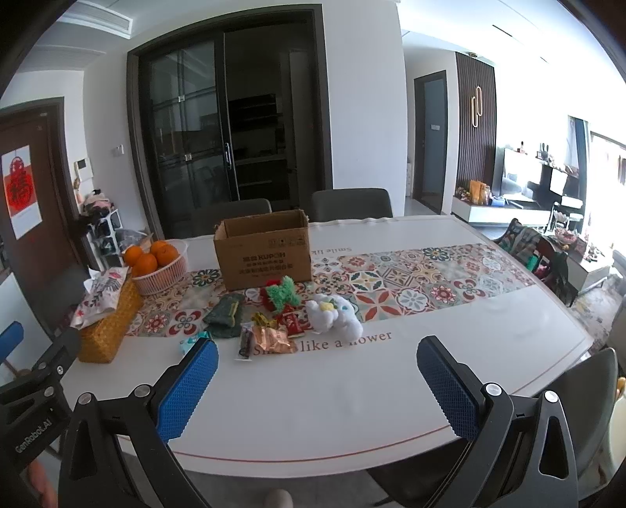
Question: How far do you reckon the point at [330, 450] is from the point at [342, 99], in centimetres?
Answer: ~181 cm.

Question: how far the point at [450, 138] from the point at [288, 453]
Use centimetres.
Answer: ~333 cm.

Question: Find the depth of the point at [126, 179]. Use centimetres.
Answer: ~143 cm.

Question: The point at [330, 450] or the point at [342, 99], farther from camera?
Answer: The point at [342, 99].

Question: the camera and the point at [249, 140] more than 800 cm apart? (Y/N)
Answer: N.

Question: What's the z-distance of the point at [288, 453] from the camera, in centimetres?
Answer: ~27 cm.

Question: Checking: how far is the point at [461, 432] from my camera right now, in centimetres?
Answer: ~6 cm.

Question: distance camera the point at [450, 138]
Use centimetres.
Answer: ~238 cm.

